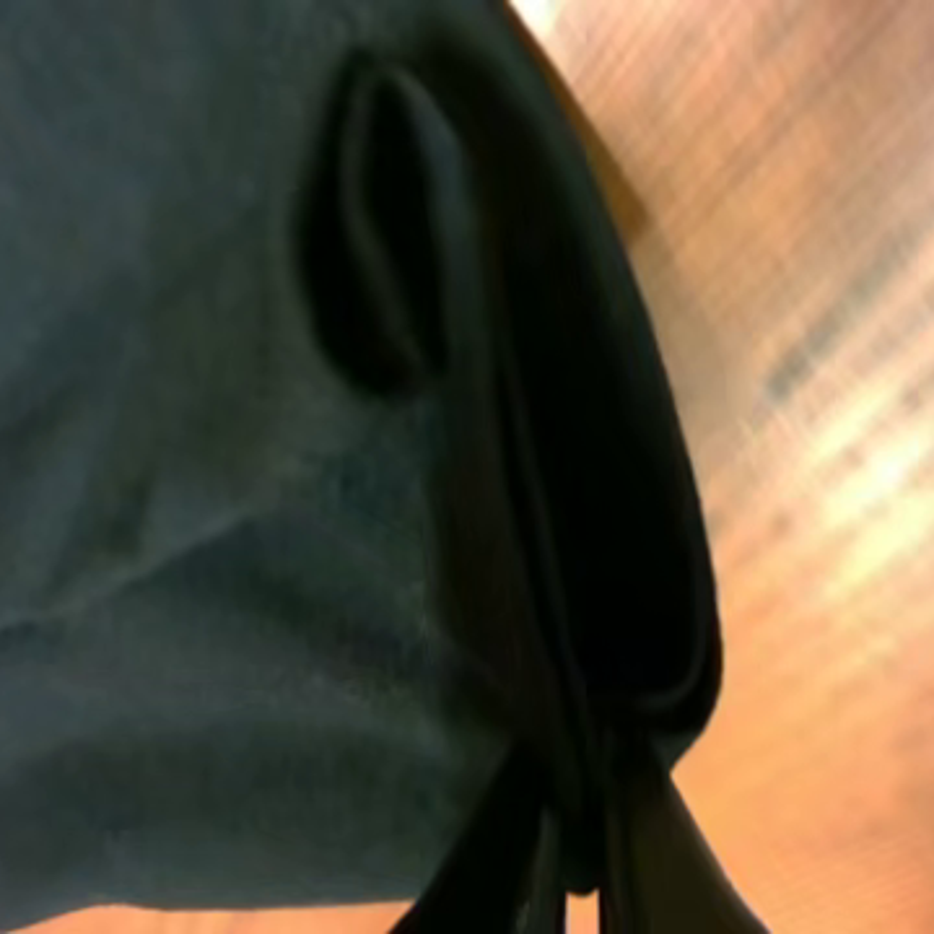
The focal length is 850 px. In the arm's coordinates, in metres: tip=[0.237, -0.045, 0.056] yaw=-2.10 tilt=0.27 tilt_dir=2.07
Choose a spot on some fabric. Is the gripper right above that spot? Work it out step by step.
Fabric: at (81, 665)
Where the gripper would land: (632, 449)
Error right in the picture ≈ -0.135 m
Error up in the picture ≈ -0.084 m
Picture right, in the arm's axes = (cos(yaw), sin(yaw)) = (cos(-2.10), sin(-2.10)) = (-0.505, -0.863)
Picture up, in the arm's axes = (-sin(yaw), cos(yaw)) = (0.863, -0.505)
Move = error right × picture right + error up × picture up = -0.135 × (-0.505, -0.863) + (-0.084) × (0.863, -0.505) = (-0.004, 0.159) m
New position = tip + move = (0.237, -0.045) + (-0.004, 0.159) = (0.233, 0.114) m
Length of the move = √((-0.004)² + 0.159²) = 0.159 m
Lined up (within 0.02 m)? 0.159 ≥ 0.02, so no
